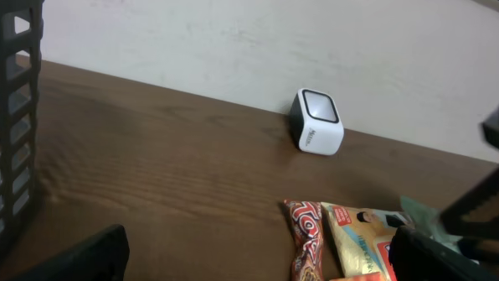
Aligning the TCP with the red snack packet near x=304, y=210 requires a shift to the right.
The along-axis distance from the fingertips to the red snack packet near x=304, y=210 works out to 0.19m.
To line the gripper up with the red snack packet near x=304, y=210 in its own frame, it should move 0.06m right and 0.15m down.
